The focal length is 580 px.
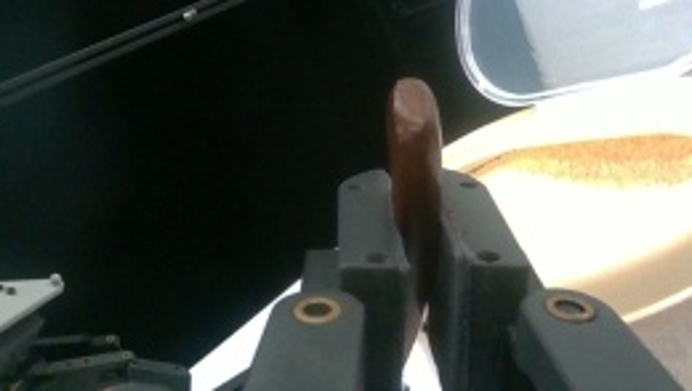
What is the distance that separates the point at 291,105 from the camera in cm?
141.8

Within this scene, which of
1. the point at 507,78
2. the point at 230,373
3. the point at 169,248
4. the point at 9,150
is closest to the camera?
the point at 507,78

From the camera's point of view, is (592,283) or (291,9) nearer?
(592,283)

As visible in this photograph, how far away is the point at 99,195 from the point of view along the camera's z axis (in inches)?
44.98

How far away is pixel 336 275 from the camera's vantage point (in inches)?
3.43

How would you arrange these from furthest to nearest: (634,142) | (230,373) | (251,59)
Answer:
(251,59), (230,373), (634,142)

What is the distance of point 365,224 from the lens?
0.090 metres

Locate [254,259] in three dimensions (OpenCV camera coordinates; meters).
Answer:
(-0.215, 0.150, 1.365)

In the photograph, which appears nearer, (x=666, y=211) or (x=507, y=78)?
(x=666, y=211)

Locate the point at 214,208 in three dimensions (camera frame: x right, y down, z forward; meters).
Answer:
(-0.294, 0.030, 1.300)

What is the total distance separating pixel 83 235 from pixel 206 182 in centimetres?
27.7

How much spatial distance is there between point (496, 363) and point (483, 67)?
306 mm

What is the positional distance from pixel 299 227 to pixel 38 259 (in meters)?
0.586

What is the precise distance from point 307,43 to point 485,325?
4.667 ft

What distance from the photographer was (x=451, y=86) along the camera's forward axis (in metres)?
1.566

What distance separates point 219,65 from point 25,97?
0.402 meters

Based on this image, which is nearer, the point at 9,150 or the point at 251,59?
the point at 9,150

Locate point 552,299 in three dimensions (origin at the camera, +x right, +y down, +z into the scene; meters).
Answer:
(0.026, 0.013, 0.072)

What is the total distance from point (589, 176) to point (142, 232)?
41.39 inches

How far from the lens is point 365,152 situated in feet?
5.133

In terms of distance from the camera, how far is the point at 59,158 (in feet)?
3.587

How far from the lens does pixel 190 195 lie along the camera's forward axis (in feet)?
4.144

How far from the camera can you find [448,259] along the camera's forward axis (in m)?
0.084
